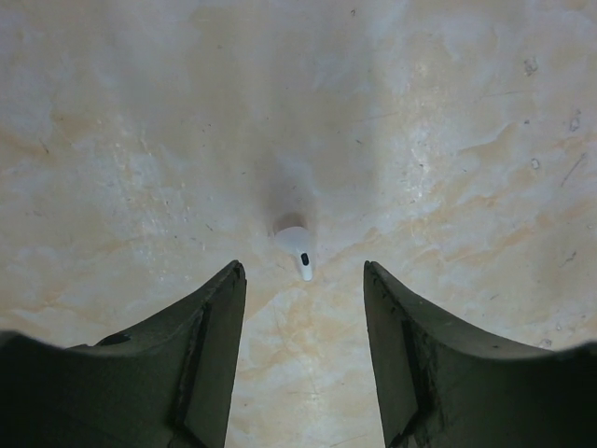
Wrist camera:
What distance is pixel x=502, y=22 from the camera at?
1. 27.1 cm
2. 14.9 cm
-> 2. 14.9 cm
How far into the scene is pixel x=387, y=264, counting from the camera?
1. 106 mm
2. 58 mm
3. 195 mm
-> 3. 195 mm
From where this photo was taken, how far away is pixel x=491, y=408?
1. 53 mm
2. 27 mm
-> 1. 53 mm
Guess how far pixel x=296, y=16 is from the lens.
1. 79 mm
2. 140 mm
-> 2. 140 mm
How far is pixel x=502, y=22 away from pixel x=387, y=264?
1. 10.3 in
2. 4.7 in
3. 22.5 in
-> 2. 4.7 in
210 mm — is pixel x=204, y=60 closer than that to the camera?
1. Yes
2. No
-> 1. Yes
